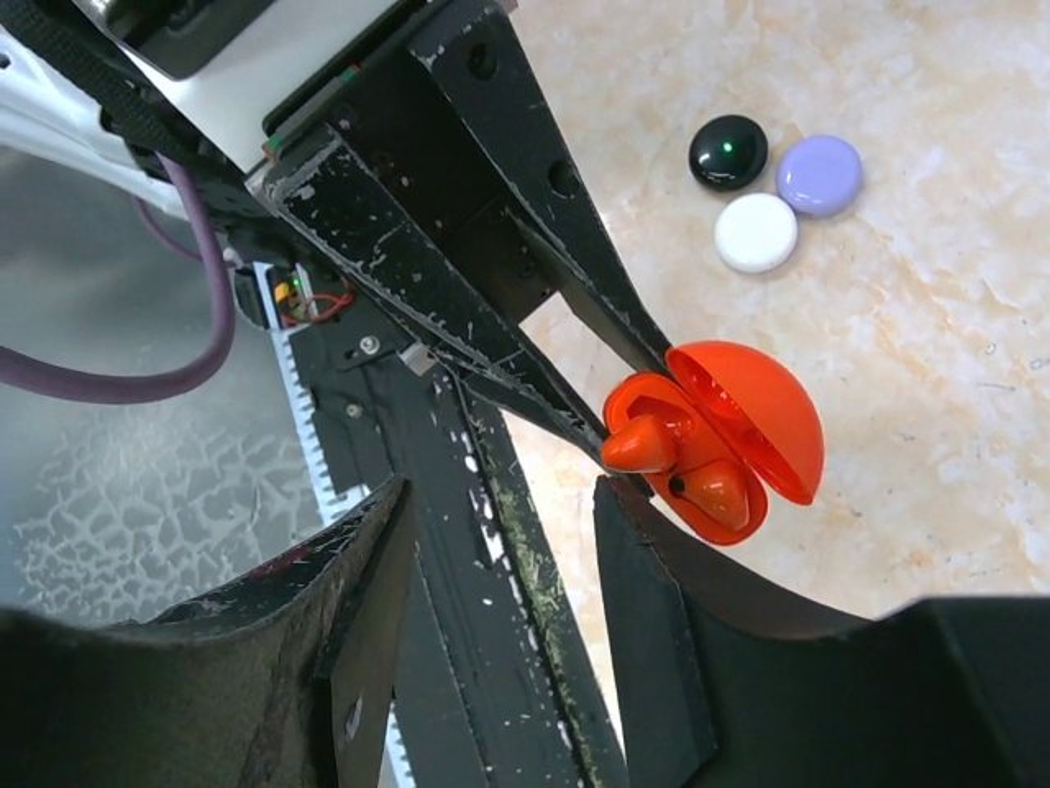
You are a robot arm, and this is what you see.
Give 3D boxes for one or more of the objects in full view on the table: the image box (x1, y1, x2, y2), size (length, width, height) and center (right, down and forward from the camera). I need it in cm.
- black round disc: [689, 115, 768, 192]; [4.5, 4.5, 2.2]; [13.0, -15.2, 41.3] cm

